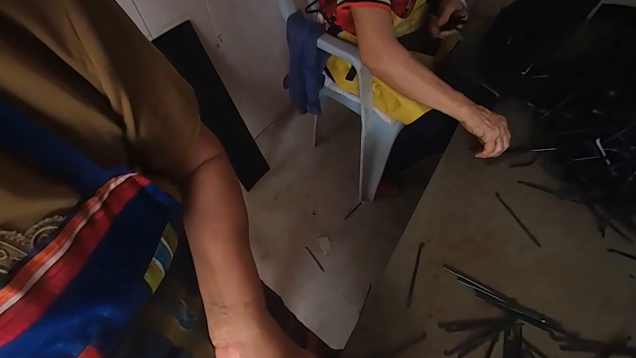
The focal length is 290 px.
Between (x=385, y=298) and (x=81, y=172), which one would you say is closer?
(x=81, y=172)

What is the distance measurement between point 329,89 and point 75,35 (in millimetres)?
773

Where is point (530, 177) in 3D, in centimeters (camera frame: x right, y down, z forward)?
(41.3, -0.2, 56.7)

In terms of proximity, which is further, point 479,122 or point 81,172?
point 479,122

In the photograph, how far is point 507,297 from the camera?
0.453 meters

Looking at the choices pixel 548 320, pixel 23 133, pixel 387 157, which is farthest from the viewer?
pixel 387 157

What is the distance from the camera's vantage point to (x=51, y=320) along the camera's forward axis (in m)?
0.166

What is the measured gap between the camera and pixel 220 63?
99.3cm

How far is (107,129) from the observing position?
0.676 feet

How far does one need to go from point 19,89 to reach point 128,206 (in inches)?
3.71

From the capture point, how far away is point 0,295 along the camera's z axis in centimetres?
14.7

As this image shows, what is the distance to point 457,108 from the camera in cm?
56.0

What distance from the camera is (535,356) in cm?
40.8

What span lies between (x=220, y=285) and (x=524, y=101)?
2.548ft

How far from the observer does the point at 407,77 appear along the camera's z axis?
1.844 feet

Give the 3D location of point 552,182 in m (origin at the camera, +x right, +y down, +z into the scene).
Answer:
(0.446, 0.007, 0.556)

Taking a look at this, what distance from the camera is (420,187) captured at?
95.2cm

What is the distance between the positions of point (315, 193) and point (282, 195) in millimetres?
130

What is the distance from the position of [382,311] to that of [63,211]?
413 mm

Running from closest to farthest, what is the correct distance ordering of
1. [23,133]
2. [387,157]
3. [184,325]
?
[23,133], [184,325], [387,157]

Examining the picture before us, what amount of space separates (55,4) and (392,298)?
0.485m

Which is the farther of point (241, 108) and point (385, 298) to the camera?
point (241, 108)

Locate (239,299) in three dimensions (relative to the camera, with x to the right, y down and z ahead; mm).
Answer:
(-74, 113, 273)
